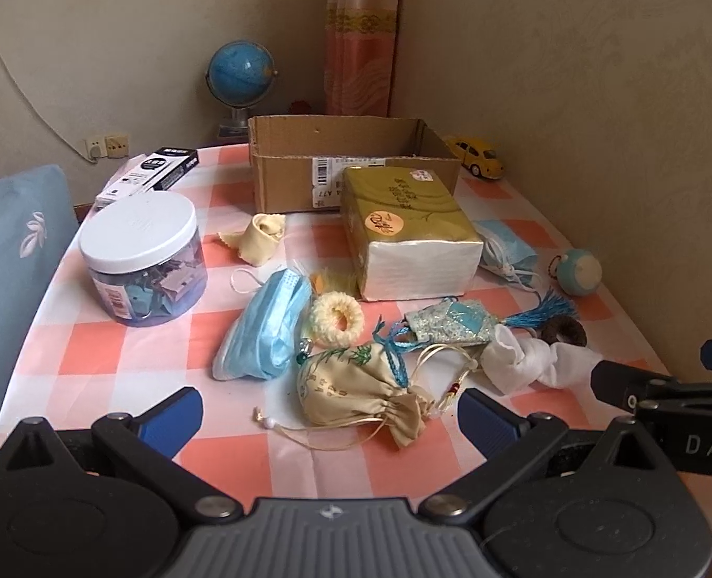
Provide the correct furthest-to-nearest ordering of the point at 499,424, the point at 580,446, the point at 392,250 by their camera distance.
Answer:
the point at 392,250
the point at 499,424
the point at 580,446

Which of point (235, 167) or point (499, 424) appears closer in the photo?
point (499, 424)

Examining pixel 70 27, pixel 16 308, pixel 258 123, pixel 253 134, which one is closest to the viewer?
pixel 253 134

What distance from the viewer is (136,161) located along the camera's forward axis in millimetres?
520

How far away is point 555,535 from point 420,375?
0.222 metres

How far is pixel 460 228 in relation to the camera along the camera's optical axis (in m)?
0.307

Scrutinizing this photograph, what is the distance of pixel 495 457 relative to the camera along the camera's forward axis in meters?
0.075

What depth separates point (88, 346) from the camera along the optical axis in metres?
0.257

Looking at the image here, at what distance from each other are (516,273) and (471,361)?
4.41 inches

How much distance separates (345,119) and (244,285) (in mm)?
279

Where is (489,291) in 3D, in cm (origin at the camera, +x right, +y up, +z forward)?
(12.3, -0.1, 34.6)

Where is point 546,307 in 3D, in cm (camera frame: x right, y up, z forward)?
(17.6, -1.6, 33.0)

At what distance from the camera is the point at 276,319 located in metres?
0.245

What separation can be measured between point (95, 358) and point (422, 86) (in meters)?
0.810

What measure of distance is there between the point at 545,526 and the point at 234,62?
120.5 cm

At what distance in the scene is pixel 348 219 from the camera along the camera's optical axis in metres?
0.362

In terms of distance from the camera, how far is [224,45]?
3.498 ft

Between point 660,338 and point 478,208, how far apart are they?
0.266 meters

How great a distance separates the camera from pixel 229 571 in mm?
43

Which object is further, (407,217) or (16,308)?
(16,308)

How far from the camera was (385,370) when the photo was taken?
22.9 centimetres

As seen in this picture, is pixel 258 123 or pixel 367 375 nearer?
pixel 367 375

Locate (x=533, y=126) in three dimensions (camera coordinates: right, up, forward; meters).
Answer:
(0.248, 0.224, 0.469)
